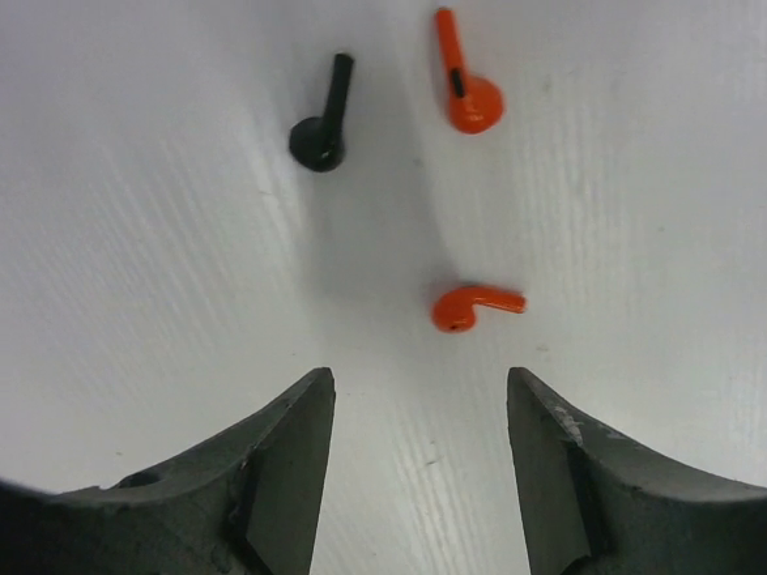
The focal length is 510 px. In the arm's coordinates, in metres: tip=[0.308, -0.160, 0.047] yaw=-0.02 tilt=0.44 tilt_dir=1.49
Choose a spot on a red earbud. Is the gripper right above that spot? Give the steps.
Red earbud: pixel (454, 316)
Where the gripper would land: (415, 323)
Gap right in the image: about 0.013 m
Gap up in the image: about 0.006 m
Image right, in the arm's axes = (cos(yaw), sin(yaw)) = (cos(-0.02), sin(-0.02)) = (1.000, -0.020)
Image up, in the arm's axes = (-sin(yaw), cos(yaw)) = (0.020, 1.000)
Move = gap right * image right + gap up * image up = 0.013 * (1.000, -0.020) + 0.006 * (0.020, 1.000) = (0.013, 0.006) m
New position = tip + move = (0.308, -0.160) + (0.013, 0.006) = (0.321, -0.154) m
Length of the move = sqrt(0.013^2 + 0.006^2) = 0.014 m
Lined up (within 0.02 m)? 0.014 < 0.02, so yes
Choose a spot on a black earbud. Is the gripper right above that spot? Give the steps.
Black earbud: pixel (318, 147)
Where the gripper would land: (415, 323)
Gap right in the image: about -0.026 m
Gap up in the image: about 0.061 m
Image right, in the arm's axes = (cos(yaw), sin(yaw)) = (cos(-0.02), sin(-0.02)) = (1.000, -0.020)
Image up, in the arm's axes = (-sin(yaw), cos(yaw)) = (0.020, 1.000)
Move = gap right * image right + gap up * image up = -0.026 * (1.000, -0.020) + 0.061 * (0.020, 1.000) = (-0.025, 0.062) m
New position = tip + move = (0.308, -0.160) + (-0.025, 0.062) = (0.283, -0.098) m
Length of the move = sqrt((-0.025)^2 + 0.062^2) = 0.067 m
Lined up (within 0.02 m)? 0.067 >= 0.02, so no
